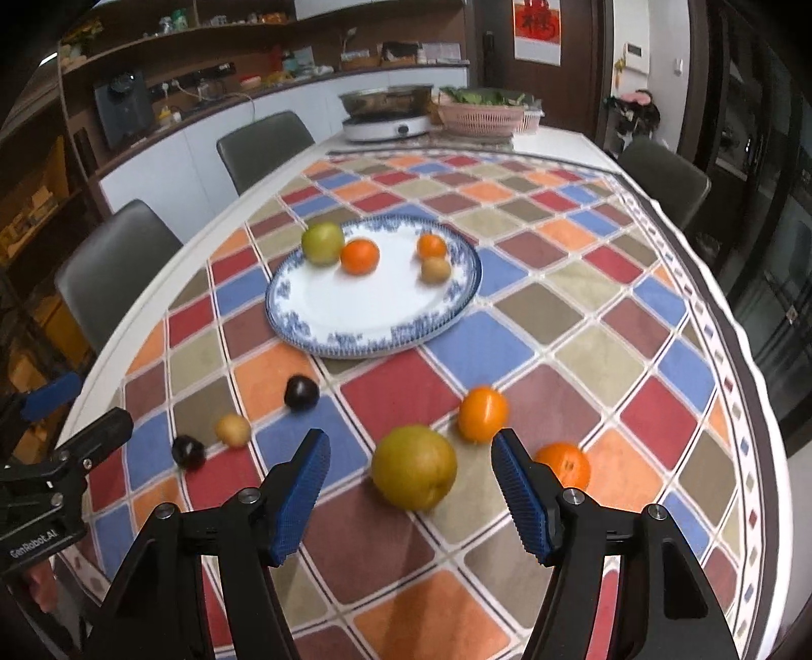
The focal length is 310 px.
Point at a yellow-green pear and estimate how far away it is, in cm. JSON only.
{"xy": [414, 467], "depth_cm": 14.9}
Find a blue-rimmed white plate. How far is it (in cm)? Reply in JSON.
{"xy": [356, 340], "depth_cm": 24.7}
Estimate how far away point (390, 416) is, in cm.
21.6
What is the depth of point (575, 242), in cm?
33.9
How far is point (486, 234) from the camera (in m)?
0.352
